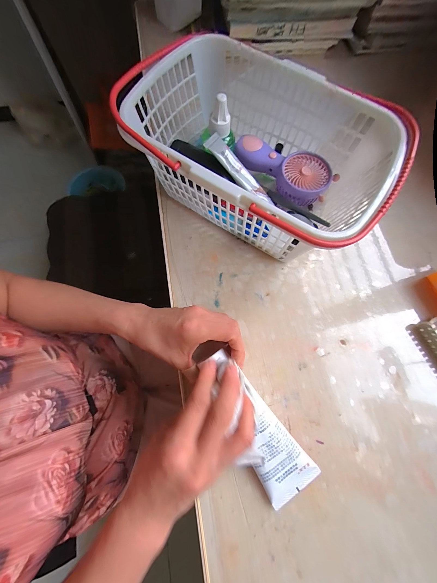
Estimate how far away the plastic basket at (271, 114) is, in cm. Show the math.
Opposite edges: (111, 90), (391, 204)
Actual size ≈ 38.6 cm
Apparent size = √((391 − 111)² + (204 − 90)²) = 302 px
Focal length ≈ 220 px
Depth = focal length × actual size / apparent size = 220 × 38.6 / 302 = 28.1 cm
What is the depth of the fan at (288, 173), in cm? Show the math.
Opposite edges: (241, 136), (321, 198)
Actual size ≈ 13.6 cm
Apparent size = √((321 − 241)² + (198 − 136)²) = 101 px
Depth = focal length × actual size / apparent size = 220 × 13.6 / 101 = 29.6 cm
